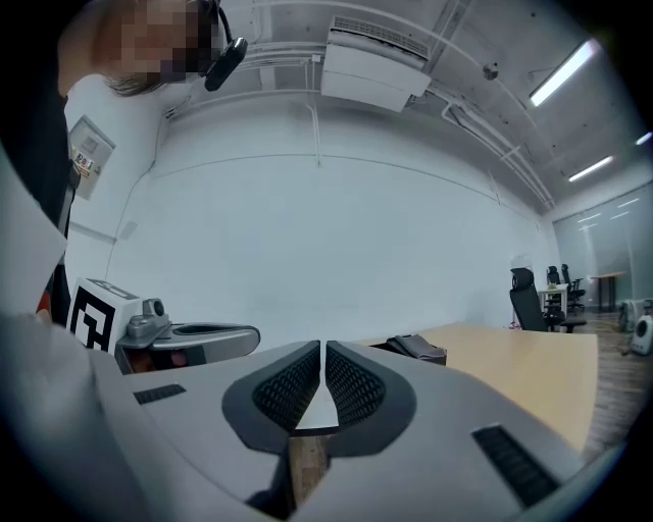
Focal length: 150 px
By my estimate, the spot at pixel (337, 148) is 107.7 centimeters from the camera.
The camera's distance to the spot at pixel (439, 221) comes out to 107.8 centimeters.
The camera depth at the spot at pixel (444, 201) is 112.4 centimeters.
